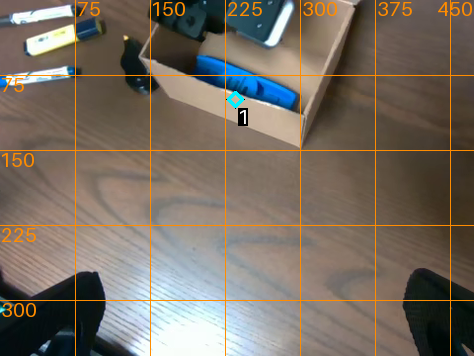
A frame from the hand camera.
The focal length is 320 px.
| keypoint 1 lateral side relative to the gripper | left |
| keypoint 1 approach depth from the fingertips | 27.2 cm |
